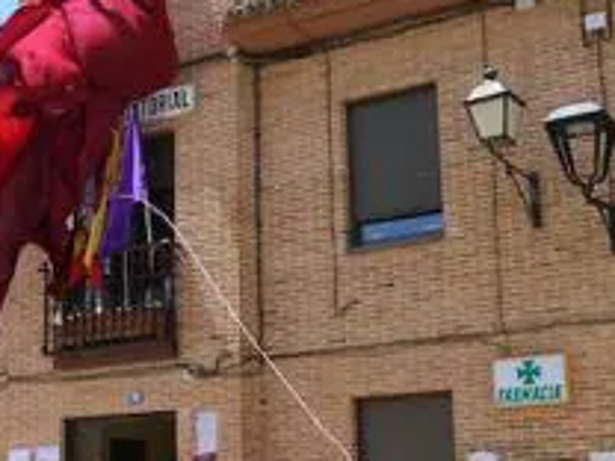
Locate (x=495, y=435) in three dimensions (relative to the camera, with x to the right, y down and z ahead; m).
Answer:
(1.61, 1.79, 11.22)

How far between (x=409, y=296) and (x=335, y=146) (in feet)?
5.84

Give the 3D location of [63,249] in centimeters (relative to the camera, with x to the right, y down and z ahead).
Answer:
(-233, 18, 1193)

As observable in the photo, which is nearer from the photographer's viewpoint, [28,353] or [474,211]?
[474,211]

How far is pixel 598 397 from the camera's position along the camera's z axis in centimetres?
1086

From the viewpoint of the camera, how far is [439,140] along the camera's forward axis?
12.2 m

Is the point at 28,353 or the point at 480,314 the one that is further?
the point at 28,353

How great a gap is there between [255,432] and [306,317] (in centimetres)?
123

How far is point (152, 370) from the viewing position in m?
12.9

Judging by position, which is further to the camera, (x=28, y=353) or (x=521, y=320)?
(x=28, y=353)

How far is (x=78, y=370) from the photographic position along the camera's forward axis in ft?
44.0

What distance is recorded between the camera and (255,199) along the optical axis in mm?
12957

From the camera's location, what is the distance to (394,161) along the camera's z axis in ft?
41.0

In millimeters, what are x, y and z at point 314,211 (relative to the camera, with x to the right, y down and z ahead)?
(60, -188, 12630)

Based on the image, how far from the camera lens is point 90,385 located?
1330cm

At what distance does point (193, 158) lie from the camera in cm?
1313

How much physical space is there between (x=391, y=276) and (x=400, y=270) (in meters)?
0.10

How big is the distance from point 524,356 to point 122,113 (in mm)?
4605

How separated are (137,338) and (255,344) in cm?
138

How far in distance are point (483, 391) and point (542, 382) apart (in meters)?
0.56

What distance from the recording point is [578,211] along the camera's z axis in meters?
11.3
